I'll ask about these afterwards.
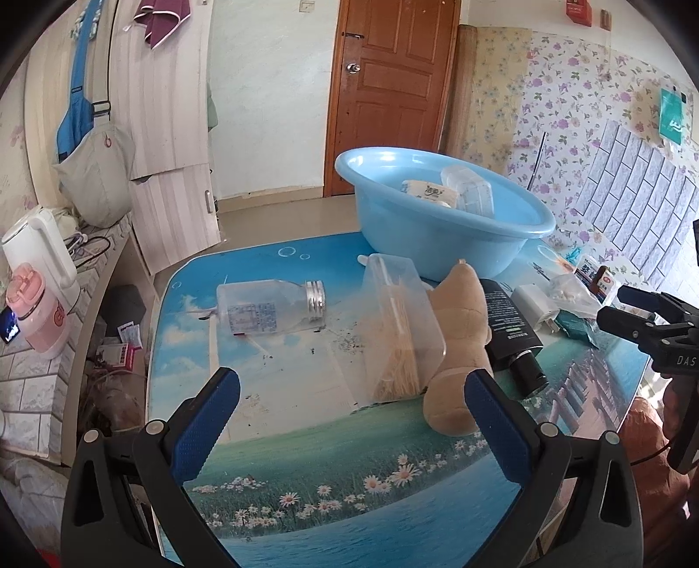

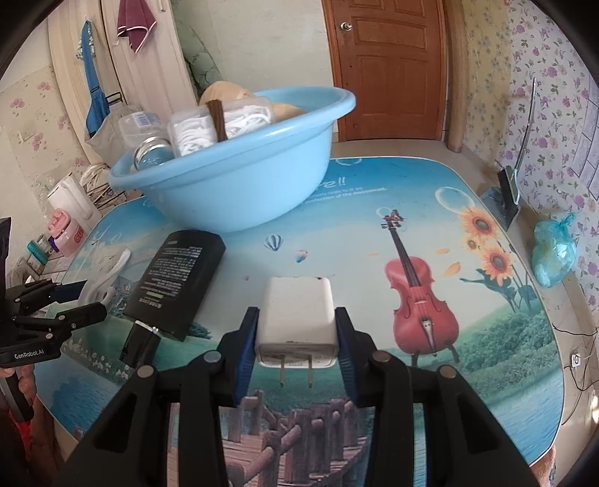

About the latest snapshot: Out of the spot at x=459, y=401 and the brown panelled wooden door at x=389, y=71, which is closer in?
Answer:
spot at x=459, y=401
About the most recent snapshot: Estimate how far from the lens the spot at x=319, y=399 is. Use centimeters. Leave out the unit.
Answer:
10.3
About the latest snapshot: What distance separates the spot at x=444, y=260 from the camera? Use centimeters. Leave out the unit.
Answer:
14.9
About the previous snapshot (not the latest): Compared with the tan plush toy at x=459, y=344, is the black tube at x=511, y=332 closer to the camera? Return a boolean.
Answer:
false
